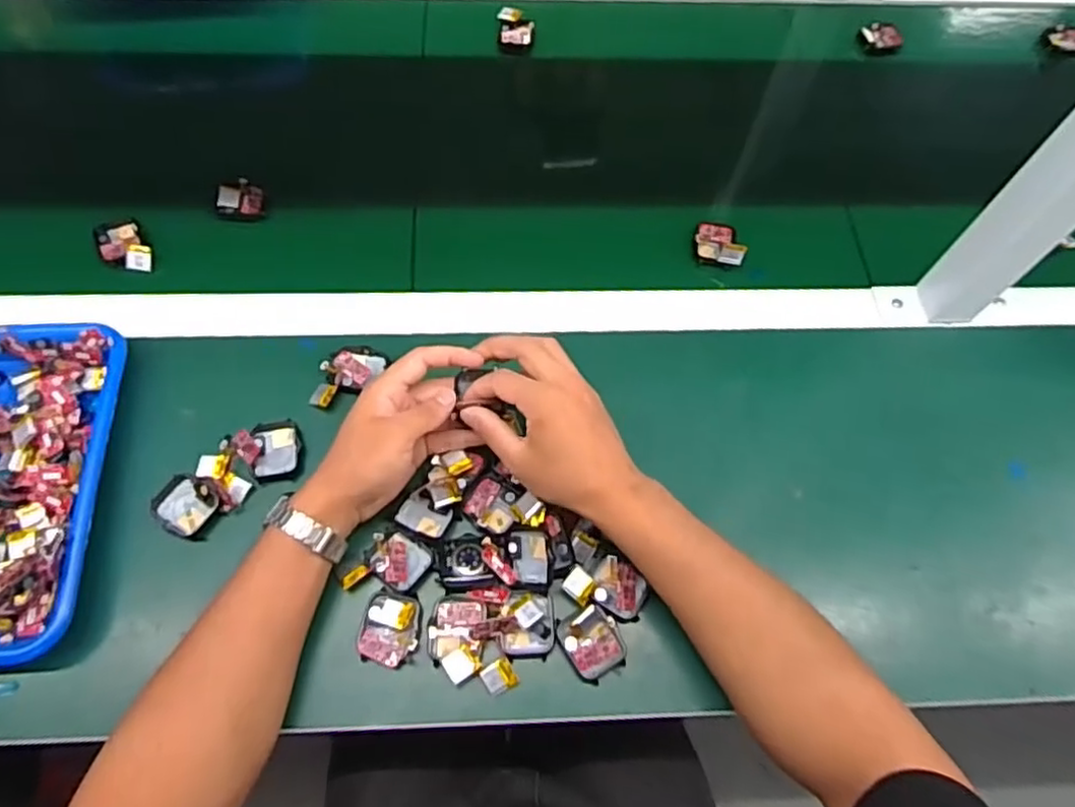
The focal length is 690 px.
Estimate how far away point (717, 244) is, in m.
0.62
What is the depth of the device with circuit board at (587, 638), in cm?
47.5
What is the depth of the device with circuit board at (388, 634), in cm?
47.4
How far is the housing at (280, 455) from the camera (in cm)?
53.1
